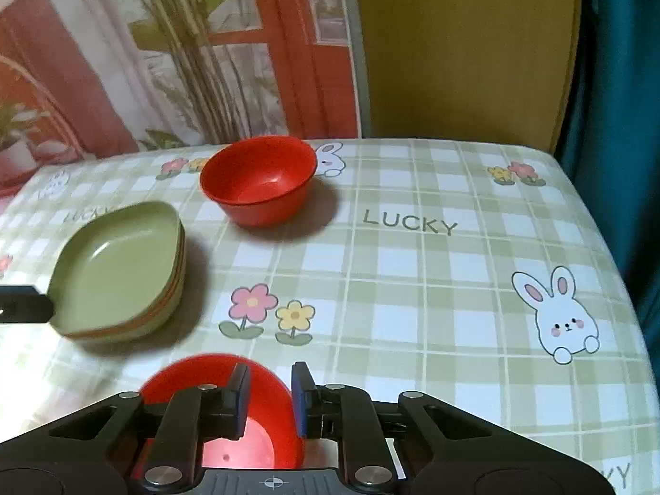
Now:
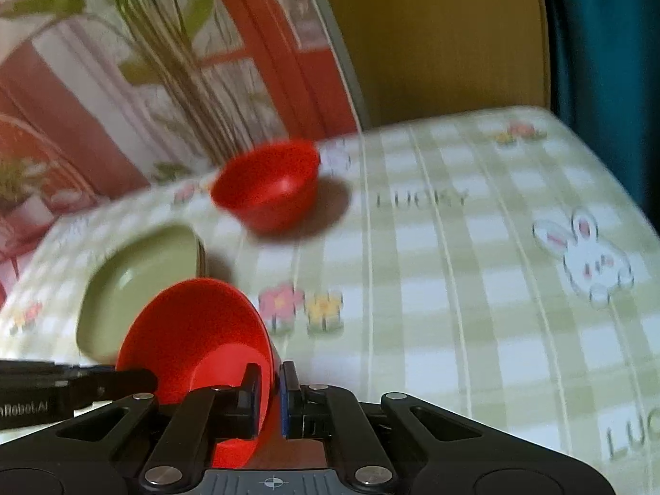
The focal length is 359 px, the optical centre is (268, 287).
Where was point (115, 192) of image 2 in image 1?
[102, 151]
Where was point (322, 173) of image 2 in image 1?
[315, 176]
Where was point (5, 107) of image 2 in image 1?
[7, 49]
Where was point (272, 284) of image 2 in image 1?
[246, 283]
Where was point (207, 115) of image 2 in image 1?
[209, 91]
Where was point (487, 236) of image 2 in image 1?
[467, 274]
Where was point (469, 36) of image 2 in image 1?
[491, 66]
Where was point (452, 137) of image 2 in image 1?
[452, 163]
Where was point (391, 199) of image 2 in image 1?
[379, 216]
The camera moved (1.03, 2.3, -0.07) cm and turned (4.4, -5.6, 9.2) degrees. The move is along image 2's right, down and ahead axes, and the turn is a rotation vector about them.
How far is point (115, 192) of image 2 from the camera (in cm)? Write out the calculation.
Match in image 1: (102, 151)
Lens distortion: too large to triangulate
Depth ≈ 65.5 cm
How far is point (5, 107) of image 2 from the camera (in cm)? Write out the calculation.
Match in image 1: (7, 49)
Lens distortion: too large to triangulate
Depth ≈ 44.8 cm
